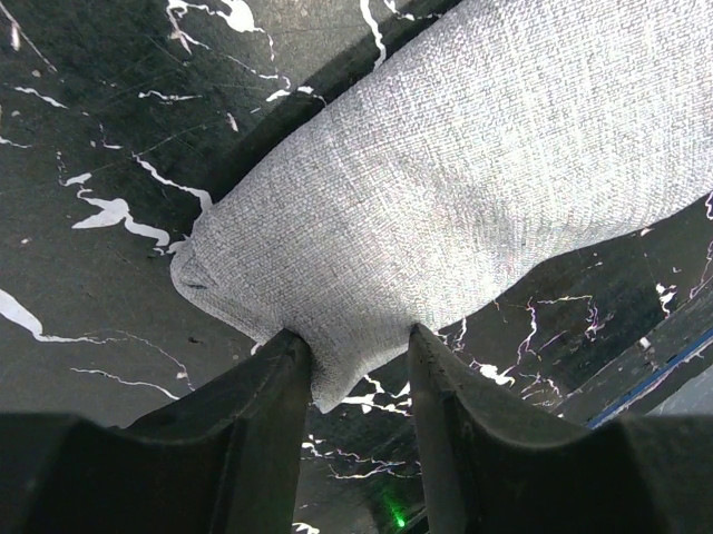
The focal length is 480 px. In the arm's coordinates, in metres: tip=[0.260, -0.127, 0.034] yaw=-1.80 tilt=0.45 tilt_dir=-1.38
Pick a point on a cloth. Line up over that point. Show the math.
Cloth: at (559, 116)
Going straight down, the gripper lands at: (357, 328)
Gap right in the picture ≈ 0.049 m
Gap up in the picture ≈ 0.065 m
Picture right, in the arm's axes = (cos(yaw), sin(yaw)) = (cos(-1.80), sin(-1.80)) = (-0.227, -0.974)
Picture up, in the arm's axes = (-sin(yaw), cos(yaw)) = (0.974, -0.227)
Move = gap right · picture right + gap up · picture up = 0.049 · (-0.227, -0.974) + 0.065 · (0.974, -0.227) = (0.052, -0.062) m
Goal = tip + move = (0.260, -0.127) + (0.052, -0.062) = (0.312, -0.189) m
Distance to move = √(0.052² + (-0.062)²) = 0.081 m
Lined up already (within 0.02 m)? 0.081 ≥ 0.02, so no
